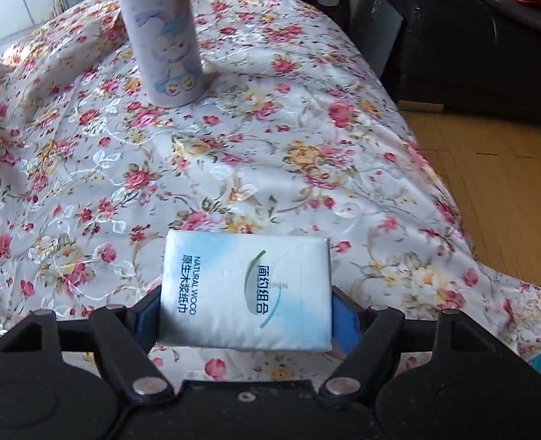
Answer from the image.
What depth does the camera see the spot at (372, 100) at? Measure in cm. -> Looks like 29 centimetres.
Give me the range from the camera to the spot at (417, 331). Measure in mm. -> The spot at (417, 331) sits about 91 millimetres away.
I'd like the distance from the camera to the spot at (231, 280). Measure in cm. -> The depth is 13 centimetres.
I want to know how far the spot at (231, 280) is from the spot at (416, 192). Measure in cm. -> Around 17 centimetres.
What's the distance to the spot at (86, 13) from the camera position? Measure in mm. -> Roughly 381 millimetres from the viewpoint.
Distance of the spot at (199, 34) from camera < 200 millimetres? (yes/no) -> no
